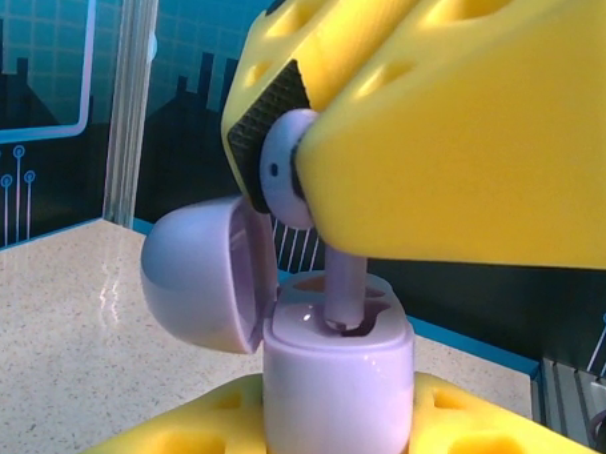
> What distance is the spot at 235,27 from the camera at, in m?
0.781 metres.
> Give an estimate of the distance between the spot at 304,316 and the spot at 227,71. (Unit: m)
0.784 metres.
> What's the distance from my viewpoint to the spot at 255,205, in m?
0.075 metres.
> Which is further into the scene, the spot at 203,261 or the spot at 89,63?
The spot at 89,63.
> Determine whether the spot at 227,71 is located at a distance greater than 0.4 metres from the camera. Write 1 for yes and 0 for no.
1
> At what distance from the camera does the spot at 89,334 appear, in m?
0.578 metres.
